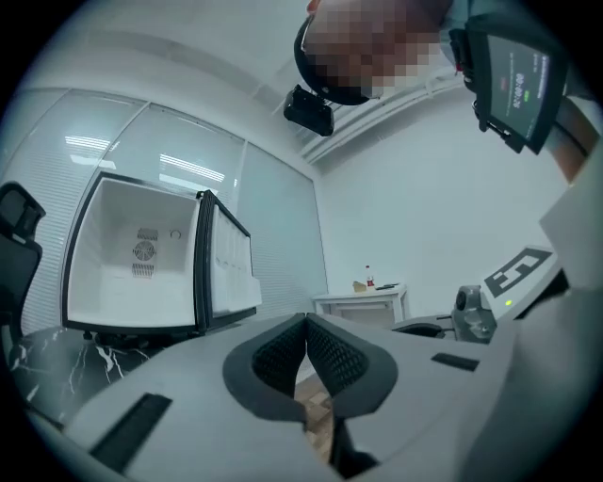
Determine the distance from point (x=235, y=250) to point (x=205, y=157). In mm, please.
978 mm.
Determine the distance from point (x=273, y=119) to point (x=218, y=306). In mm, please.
2522 mm.
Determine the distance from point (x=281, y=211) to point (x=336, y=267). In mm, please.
906 mm.
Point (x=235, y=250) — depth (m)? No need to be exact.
0.61 m.
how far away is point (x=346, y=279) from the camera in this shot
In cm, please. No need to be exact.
155 cm.
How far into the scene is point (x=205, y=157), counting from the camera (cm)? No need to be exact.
96 cm.
